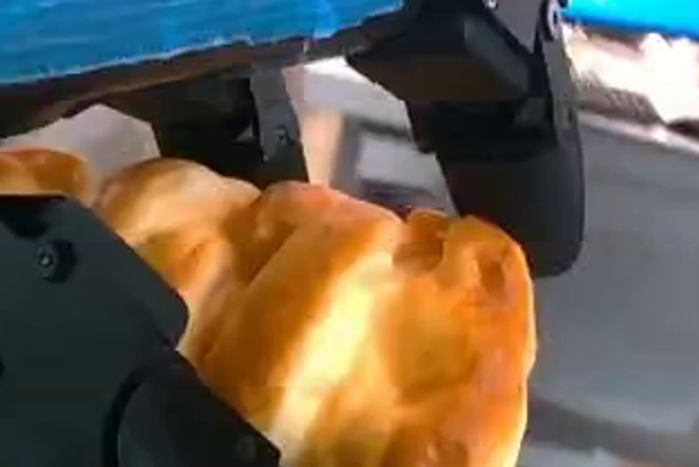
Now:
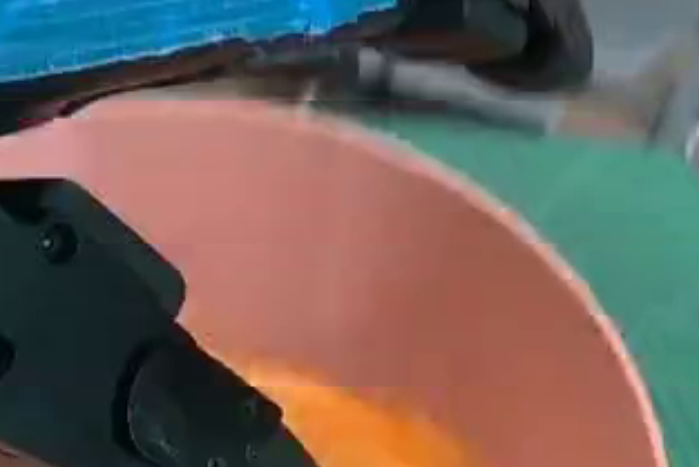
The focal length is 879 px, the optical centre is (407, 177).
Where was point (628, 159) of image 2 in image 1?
out of view
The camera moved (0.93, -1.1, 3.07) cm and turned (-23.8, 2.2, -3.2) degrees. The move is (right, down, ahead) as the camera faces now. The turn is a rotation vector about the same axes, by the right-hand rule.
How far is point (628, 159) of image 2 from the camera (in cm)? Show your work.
In image 1: out of view, so can't triangulate
Depth ≈ 49.1 cm
